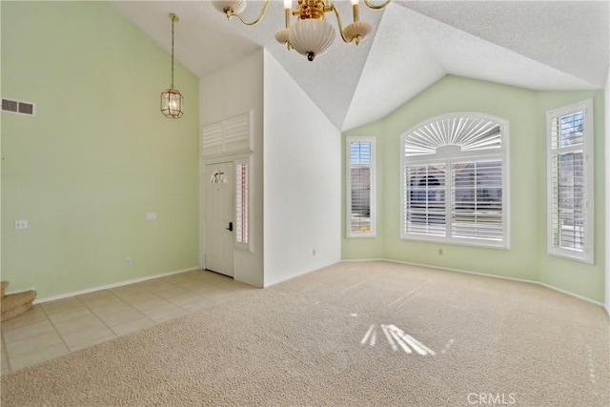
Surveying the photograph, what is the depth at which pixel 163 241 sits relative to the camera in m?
4.93

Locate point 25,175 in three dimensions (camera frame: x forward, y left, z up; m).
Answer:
(3.55, 3.63, 0.36)

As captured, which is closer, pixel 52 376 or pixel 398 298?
pixel 52 376

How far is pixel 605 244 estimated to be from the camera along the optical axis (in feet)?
11.4

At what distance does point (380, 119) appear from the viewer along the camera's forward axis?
5.98 meters

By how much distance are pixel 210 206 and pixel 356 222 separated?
121 inches

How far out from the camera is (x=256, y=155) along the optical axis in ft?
14.1

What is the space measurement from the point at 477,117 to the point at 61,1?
6.70 m

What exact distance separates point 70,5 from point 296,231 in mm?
4678

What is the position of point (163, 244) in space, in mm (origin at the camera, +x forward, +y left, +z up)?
(4926, 2545, -737)

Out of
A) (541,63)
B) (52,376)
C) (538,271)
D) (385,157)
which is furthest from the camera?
(385,157)

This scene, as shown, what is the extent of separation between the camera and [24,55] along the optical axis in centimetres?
354

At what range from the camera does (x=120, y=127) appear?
4391 mm

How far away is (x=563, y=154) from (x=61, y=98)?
287 inches

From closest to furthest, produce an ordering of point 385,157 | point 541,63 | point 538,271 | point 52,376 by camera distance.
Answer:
point 52,376, point 541,63, point 538,271, point 385,157

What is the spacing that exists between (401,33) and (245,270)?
418cm

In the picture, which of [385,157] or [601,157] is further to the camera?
[385,157]

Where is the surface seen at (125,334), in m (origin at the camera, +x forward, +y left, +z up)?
(2.85, 1.87, -1.36)

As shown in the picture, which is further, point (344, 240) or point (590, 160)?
point (344, 240)

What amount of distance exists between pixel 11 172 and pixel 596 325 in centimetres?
714

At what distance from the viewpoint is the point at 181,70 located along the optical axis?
201 inches

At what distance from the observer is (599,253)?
361 centimetres

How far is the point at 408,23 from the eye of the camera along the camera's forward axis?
3.61 m
